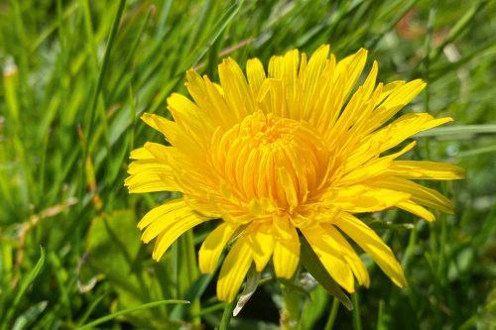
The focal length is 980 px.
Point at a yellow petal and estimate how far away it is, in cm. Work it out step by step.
Position in the image: (392, 136)
Endpoints: (346, 160), (447, 117)
Span in the image = √((447 − 346)² + (160 − 117)²) = 110 px
Physical span ≈ 1.3 cm
Depth = focal length × physical span / span in the image = 980 × 1.3 / 110 = 11.6 cm
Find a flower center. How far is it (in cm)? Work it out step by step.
Position in the image: (271, 163)
Endpoints: (212, 150), (327, 173)
Span in the image = √((327 − 212)² + (173 − 150)²) = 117 px
Physical span ≈ 1.4 cm
Depth = focal length × physical span / span in the image = 980 × 1.4 / 117 = 11.7 cm
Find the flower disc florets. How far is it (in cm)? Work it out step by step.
Position in the image: (286, 167)
Endpoints: (125, 182), (458, 167)
Span in the image = √((458 − 125)² + (182 − 167)²) = 333 px
Physical span ≈ 4.1 cm
Depth = focal length × physical span / span in the image = 980 × 4.1 / 333 = 12.1 cm
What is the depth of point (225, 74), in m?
0.125
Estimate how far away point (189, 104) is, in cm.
12.8
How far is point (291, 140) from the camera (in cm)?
12.1
